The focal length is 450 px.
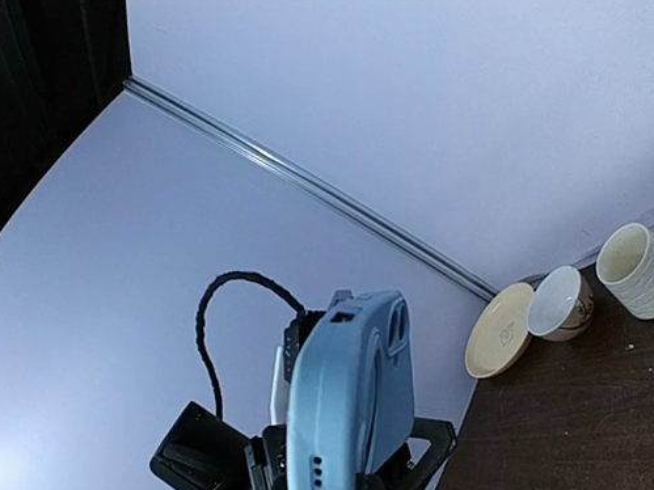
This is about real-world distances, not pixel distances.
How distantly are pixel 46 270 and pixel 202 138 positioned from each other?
1.342ft

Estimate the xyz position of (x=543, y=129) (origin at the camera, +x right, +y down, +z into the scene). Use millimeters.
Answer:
(297, -161, 550)

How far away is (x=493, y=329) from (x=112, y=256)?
28.96 inches

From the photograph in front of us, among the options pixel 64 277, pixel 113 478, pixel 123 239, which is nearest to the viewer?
pixel 113 478

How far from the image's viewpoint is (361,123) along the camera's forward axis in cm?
71.6

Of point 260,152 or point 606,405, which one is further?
point 260,152

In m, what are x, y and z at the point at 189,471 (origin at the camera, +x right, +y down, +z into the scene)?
(-0.104, 0.169, 0.294)

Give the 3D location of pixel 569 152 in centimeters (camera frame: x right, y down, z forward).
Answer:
(34.0, -13.2, 55.4)

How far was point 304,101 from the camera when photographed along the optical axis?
2.404ft

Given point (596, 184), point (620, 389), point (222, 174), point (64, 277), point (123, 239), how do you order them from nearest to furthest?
point (620, 389), point (596, 184), point (64, 277), point (123, 239), point (222, 174)

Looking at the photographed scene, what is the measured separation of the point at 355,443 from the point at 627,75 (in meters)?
0.544

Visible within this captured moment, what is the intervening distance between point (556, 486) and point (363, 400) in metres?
0.539

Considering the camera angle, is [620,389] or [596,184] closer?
[620,389]

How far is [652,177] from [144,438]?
0.874 m

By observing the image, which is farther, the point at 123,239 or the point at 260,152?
the point at 260,152

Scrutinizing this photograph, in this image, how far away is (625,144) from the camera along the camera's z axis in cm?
48.9

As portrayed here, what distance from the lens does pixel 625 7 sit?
356mm

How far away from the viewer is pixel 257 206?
33.96 inches

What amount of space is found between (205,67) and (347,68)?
29.7 cm

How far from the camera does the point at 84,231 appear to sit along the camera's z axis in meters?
0.744

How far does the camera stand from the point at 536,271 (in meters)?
0.799

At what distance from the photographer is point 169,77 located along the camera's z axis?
837mm

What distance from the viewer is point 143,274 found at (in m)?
0.751
